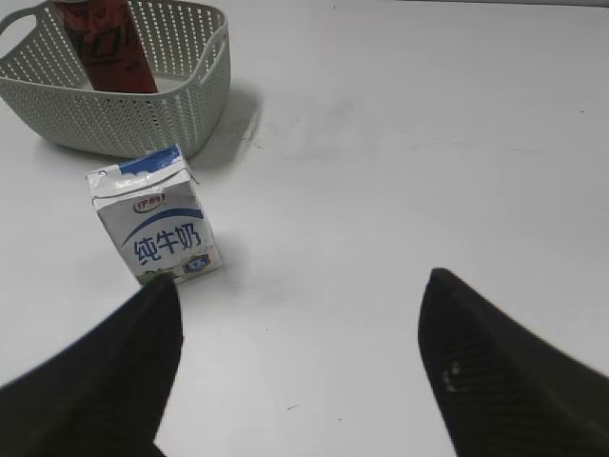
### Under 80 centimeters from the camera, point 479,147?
Yes

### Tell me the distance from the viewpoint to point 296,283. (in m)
0.377 meters

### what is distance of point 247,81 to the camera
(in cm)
55.8 centimeters

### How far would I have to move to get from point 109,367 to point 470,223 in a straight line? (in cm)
36.5 centimeters

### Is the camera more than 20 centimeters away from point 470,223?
Yes

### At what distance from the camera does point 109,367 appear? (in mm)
76 millimeters

